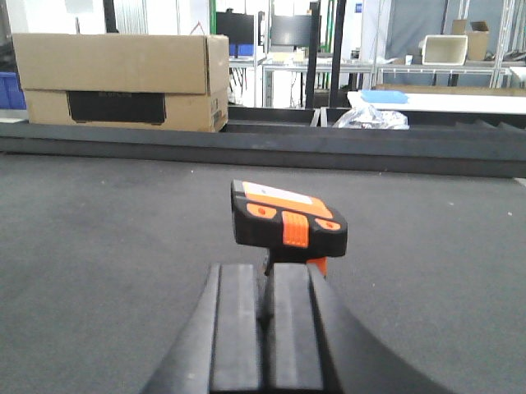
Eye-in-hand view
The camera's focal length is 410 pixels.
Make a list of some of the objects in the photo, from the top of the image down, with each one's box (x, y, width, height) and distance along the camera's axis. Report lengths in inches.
- large cardboard box: [14, 34, 214, 97], 38.8 in
- clear plastic bag: [333, 105, 76, 25], 65.5 in

